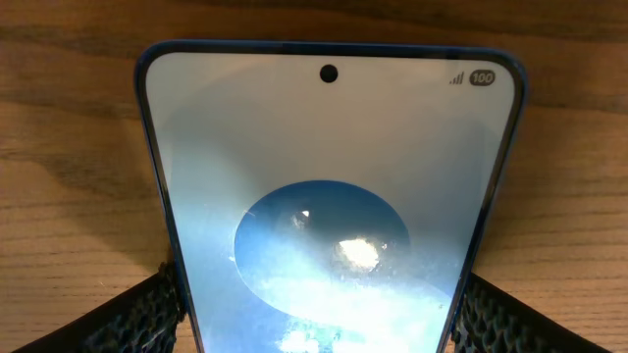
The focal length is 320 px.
Input: Euclidean distance, fingertips → the phone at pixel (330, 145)?
Output: 1.9 inches
